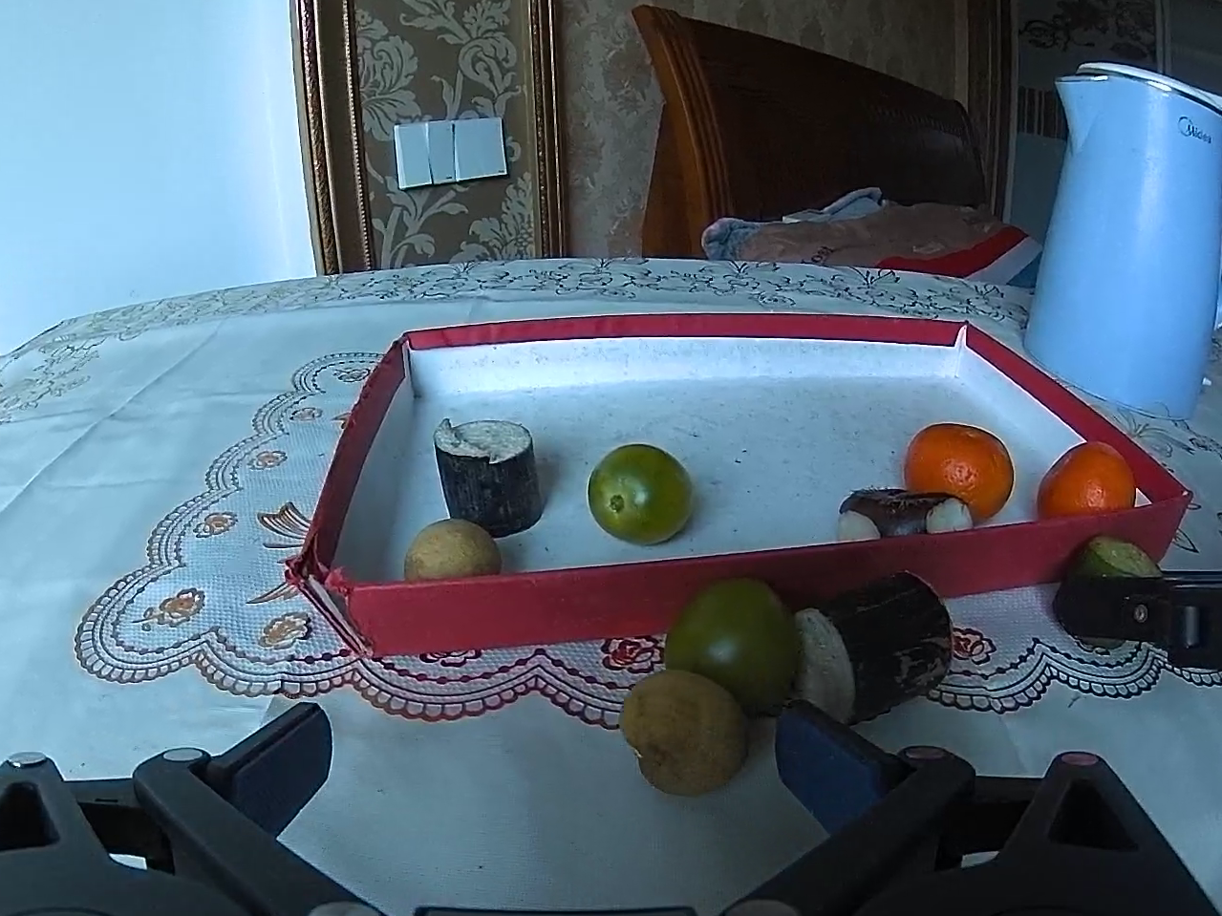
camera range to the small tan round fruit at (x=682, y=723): 15.1 cm
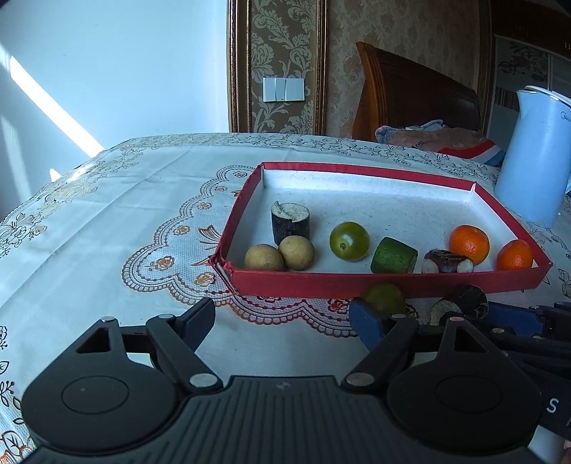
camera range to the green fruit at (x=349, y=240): 21.1 cm
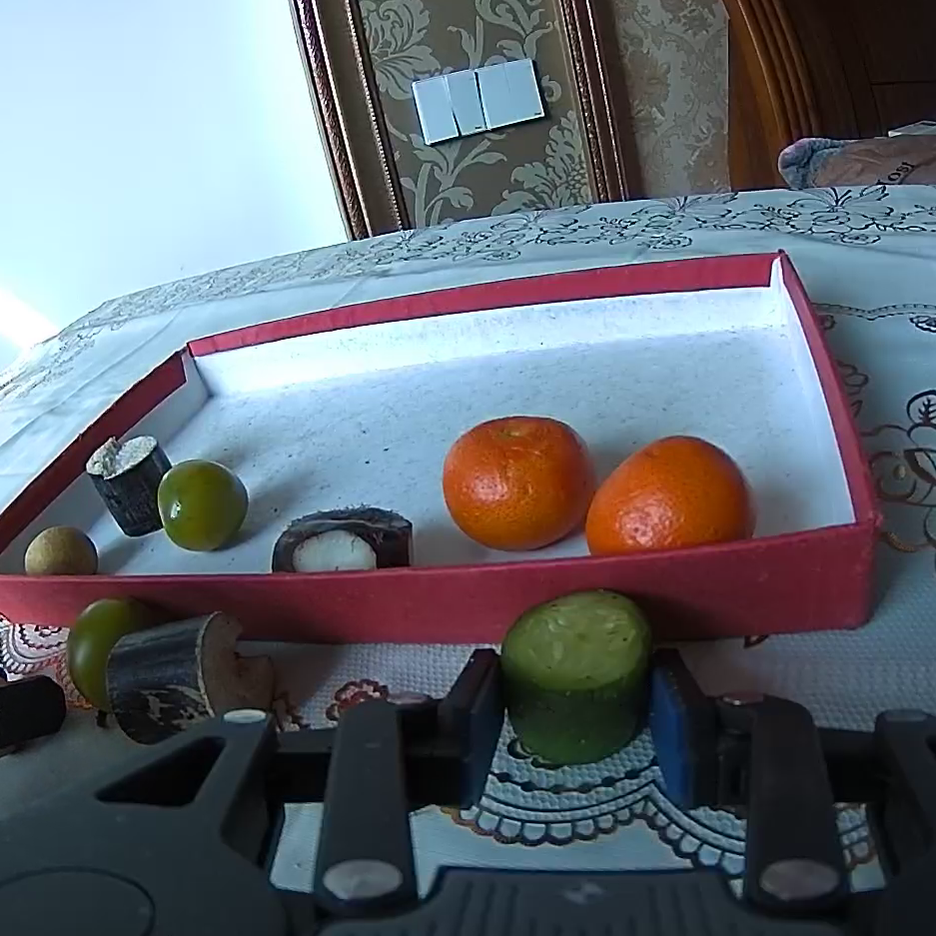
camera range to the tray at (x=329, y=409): 33.3 cm
